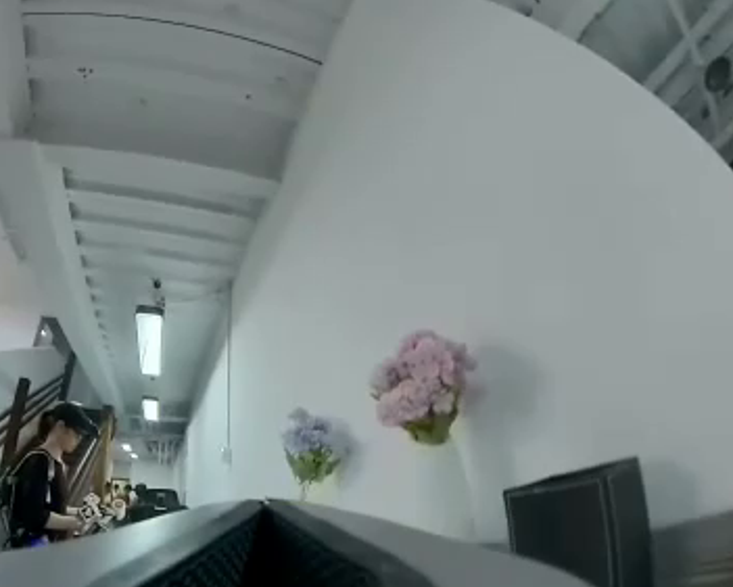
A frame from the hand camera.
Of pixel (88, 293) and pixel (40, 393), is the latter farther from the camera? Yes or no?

yes

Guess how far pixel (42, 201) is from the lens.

Looks like 1015 mm.

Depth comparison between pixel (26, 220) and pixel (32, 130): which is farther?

Pixel (26, 220) is further.

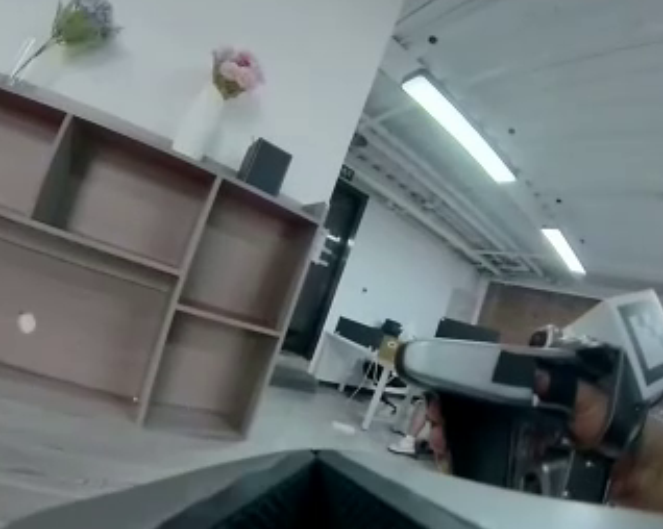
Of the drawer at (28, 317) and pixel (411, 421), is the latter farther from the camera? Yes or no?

yes

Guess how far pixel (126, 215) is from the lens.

Looks like 592 mm.

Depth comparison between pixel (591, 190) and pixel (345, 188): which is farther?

Pixel (345, 188) is further.

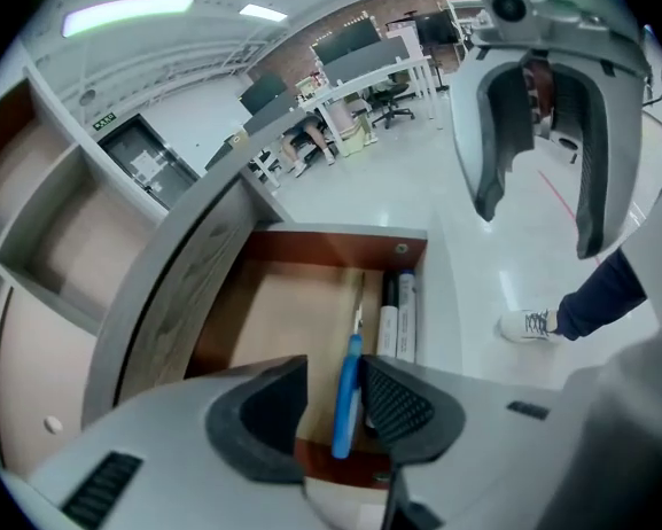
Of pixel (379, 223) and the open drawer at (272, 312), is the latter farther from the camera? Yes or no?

no

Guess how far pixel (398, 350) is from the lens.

Looks like 133 mm.

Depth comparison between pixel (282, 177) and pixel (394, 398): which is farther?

Pixel (282, 177) is further.

